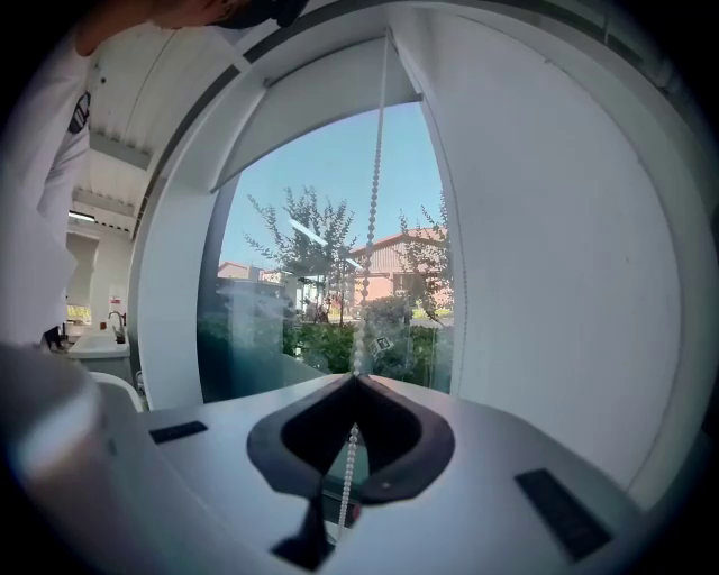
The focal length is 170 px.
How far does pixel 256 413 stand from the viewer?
0.053m

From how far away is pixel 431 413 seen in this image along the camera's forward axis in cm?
5.9

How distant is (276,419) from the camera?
0.176 ft

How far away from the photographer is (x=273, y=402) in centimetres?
6.3

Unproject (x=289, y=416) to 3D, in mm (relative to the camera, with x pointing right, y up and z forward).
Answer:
(-29, -51, 56)

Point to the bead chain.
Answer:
(374,197)

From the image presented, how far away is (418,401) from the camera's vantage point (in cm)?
6.9

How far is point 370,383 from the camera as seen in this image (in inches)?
3.50

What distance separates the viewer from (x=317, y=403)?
0.069m

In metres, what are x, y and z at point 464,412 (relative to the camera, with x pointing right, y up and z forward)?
(0.045, -0.053, 0.057)

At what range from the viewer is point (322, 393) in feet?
0.255

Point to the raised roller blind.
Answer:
(327, 102)
